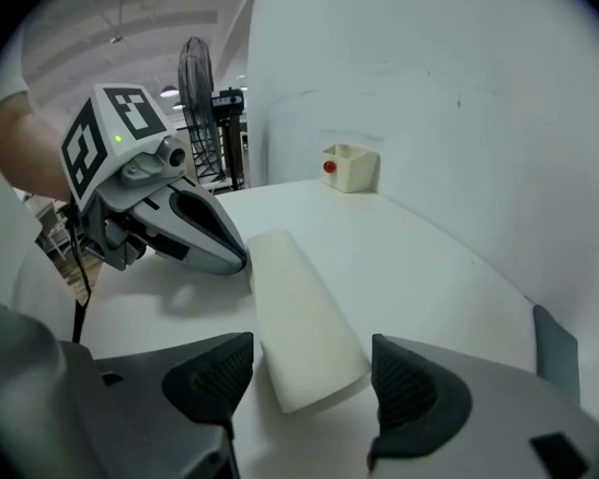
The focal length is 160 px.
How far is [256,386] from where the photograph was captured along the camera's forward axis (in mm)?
94

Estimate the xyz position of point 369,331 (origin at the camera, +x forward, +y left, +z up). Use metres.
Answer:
(0.134, -0.065, -0.086)

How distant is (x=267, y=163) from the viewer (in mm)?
1118

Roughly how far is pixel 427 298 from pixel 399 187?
0.309 metres

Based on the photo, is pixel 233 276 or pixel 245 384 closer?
pixel 245 384

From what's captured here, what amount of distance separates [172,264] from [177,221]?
0.110 meters

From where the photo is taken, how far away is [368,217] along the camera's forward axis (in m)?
0.317

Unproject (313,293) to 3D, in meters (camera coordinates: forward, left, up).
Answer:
(0.135, -0.012, -0.046)

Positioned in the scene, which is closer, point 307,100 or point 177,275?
point 177,275

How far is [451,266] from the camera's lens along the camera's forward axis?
207 mm

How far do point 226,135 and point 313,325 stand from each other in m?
1.183

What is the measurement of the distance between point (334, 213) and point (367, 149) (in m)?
0.264

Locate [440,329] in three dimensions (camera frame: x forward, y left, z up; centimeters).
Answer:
(12.7, -15.0, -9.4)

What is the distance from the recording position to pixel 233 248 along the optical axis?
0.153 metres

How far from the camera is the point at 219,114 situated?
0.816 meters

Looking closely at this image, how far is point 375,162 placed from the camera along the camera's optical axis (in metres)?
0.408

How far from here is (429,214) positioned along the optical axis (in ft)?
1.044

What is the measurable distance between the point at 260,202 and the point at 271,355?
30.8cm

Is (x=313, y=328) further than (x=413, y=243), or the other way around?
(x=413, y=243)

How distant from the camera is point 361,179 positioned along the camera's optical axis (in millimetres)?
418

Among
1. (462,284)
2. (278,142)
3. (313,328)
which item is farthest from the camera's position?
(278,142)

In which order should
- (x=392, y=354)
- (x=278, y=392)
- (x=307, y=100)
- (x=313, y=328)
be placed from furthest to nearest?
(x=307, y=100) > (x=313, y=328) > (x=278, y=392) > (x=392, y=354)

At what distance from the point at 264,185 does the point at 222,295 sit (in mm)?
1253
